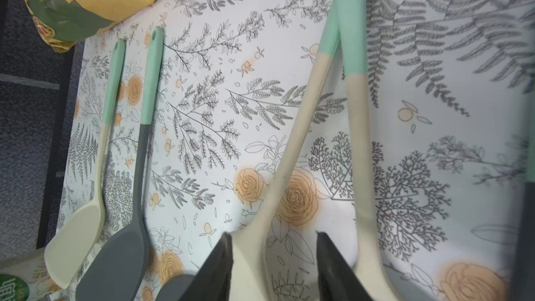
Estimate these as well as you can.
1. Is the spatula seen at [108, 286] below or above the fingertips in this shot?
Below
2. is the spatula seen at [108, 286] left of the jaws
Yes
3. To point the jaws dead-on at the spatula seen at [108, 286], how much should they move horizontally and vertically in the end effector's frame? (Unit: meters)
Left 0.183 meters, down 0.160 meters
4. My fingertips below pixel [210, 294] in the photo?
No
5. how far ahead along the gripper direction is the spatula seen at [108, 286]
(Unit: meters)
0.065 meters
